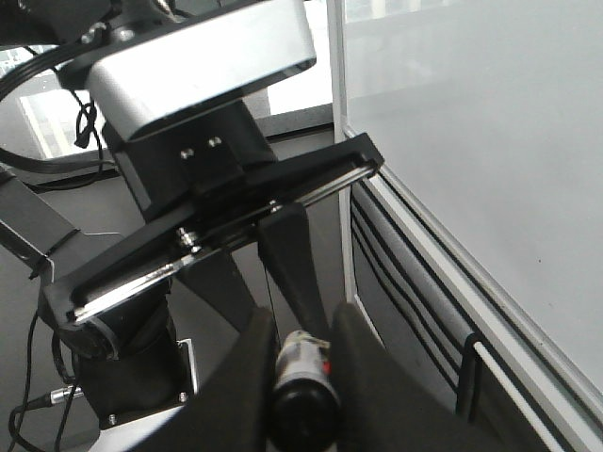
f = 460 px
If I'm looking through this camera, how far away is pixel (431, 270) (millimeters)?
577 millimeters, roughly.

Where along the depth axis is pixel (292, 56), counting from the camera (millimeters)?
The camera is 143 millimeters from pixel (292, 56).

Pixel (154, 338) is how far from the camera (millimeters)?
It's 420 millimeters away.

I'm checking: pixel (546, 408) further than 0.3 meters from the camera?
yes

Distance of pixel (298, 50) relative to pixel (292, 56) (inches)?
About 0.1 inches, straight-line.

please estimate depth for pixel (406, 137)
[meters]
Somewhere near 0.570 meters.

